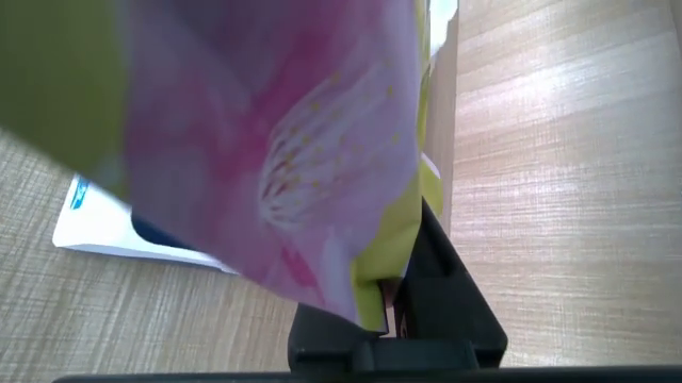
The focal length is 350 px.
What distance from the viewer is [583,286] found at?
1.001 feet

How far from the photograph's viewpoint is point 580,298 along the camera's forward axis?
303 mm

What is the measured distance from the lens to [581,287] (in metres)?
0.306

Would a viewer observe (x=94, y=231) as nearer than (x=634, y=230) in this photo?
Yes

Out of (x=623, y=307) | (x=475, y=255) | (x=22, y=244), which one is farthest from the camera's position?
(x=475, y=255)

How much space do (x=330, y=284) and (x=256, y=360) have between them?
0.578 ft

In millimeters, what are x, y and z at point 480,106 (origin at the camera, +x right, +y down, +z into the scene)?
(182, -108, 439)

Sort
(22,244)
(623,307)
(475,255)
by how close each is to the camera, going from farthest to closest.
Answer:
(475,255), (623,307), (22,244)

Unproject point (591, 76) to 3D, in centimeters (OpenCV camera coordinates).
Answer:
(26.6, -12.1, 35.6)

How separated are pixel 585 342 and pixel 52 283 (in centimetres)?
37.3

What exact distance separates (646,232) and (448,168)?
196 millimetres

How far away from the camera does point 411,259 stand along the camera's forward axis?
87 mm

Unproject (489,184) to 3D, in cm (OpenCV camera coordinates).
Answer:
(17.6, -0.9, 39.8)

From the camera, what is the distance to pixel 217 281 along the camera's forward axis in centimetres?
20.4

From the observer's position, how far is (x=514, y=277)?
0.348m

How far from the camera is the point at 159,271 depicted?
18.3cm

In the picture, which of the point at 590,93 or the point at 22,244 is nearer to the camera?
the point at 22,244

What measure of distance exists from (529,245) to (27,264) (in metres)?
0.381

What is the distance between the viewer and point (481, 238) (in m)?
0.384

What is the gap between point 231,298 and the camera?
0.209 meters

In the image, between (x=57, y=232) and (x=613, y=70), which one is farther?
(x=613, y=70)

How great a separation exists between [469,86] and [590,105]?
14.9cm

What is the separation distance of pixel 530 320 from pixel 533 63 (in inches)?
11.43
